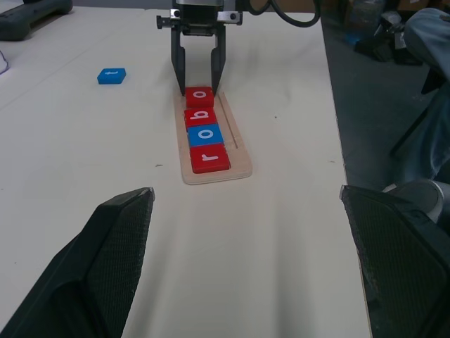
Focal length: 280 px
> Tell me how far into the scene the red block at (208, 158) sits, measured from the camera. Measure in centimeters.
Roughly 25.9cm from the viewpoint.
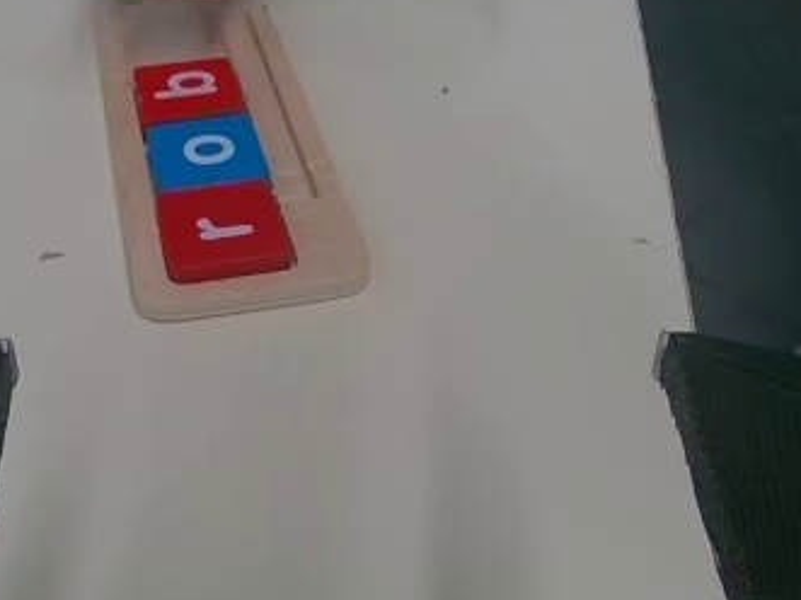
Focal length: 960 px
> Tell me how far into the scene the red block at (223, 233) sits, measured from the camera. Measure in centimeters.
Roughly 26.2cm from the viewpoint.
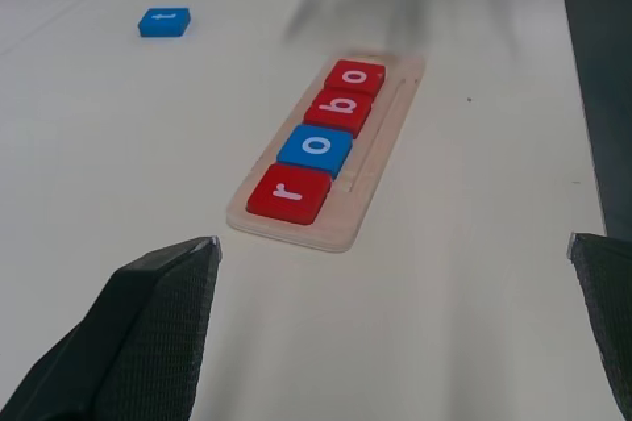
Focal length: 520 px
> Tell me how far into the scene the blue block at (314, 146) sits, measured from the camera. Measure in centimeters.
Roughly 27.9cm from the viewpoint.
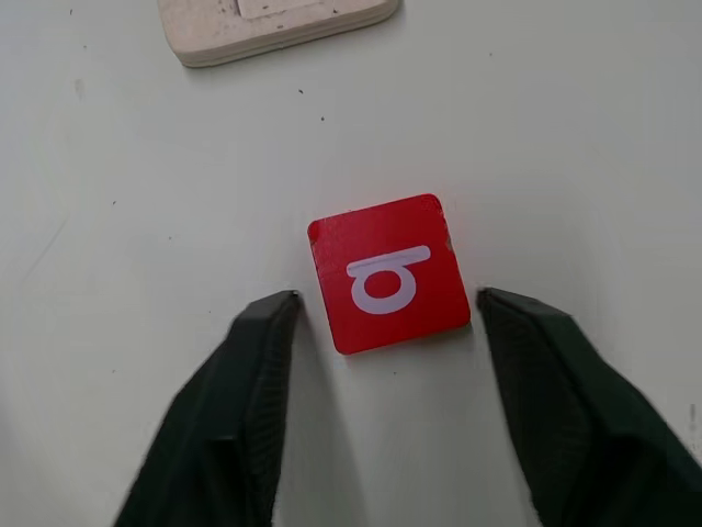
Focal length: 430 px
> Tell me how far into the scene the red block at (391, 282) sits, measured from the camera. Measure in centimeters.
Roughly 9.5cm from the viewpoint.
